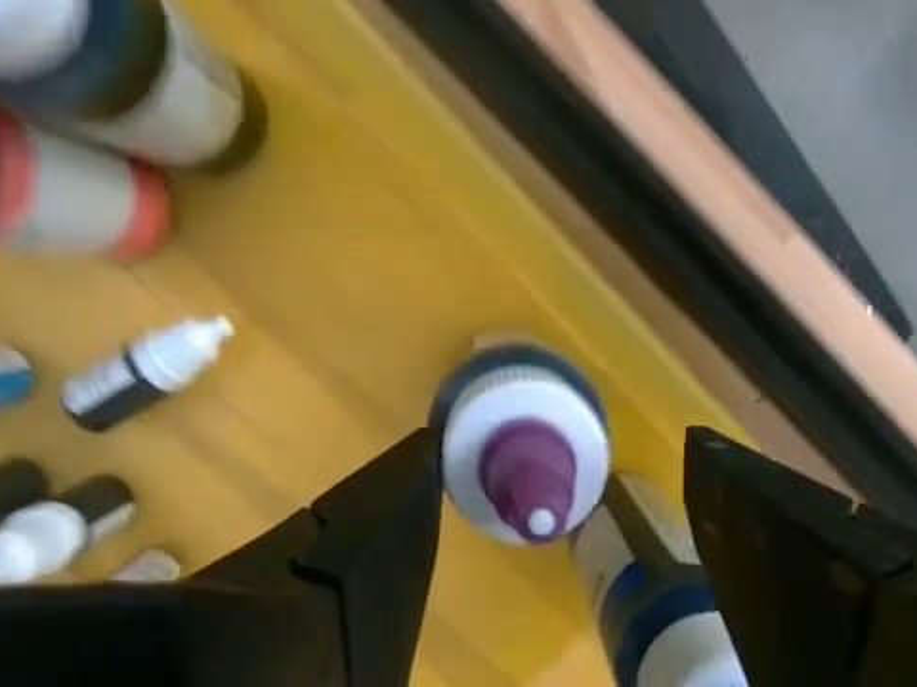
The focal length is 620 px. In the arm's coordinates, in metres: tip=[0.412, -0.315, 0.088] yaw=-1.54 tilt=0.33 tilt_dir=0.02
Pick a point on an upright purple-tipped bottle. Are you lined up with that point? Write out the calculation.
Upright purple-tipped bottle: at (524, 455)
Going straight down, the gripper lands at: (565, 450)
Offset right in the image ~ -0.008 m
Offset up in the image ~ 0.002 m
Image right, in the arm's axes = (cos(yaw), sin(yaw)) = (cos(-1.54), sin(-1.54)) = (0.031, -1.000)
Image up, in the arm's axes = (-sin(yaw), cos(yaw)) = (1.000, 0.031)
Move = offset right * image right + offset up * image up = -0.008 * (0.031, -1.000) + 0.002 * (1.000, 0.031) = (0.002, 0.008) m
New position = tip + move = (0.412, -0.315) + (0.002, 0.008) = (0.414, -0.307) m
Distance to move = sqrt(0.002**2 + 0.008**2) = 0.008 m
Lined up (within 0.02 m)? 0.008 < 0.02, so yes
